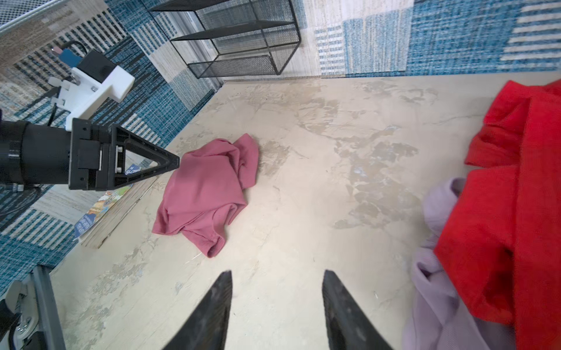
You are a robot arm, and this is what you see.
- Is the pale lilac cloth at (441, 327) on the gripper's right or left side?
a. right b. left
- a
- Is the red cloth at (497, 252) on the gripper's right or left side?
a. left b. right
- b
- how far ahead along the gripper direction is the pale lilac cloth at (441, 327)
a. 192 millimetres b. 88 millimetres c. 40 millimetres d. 419 millimetres
- c
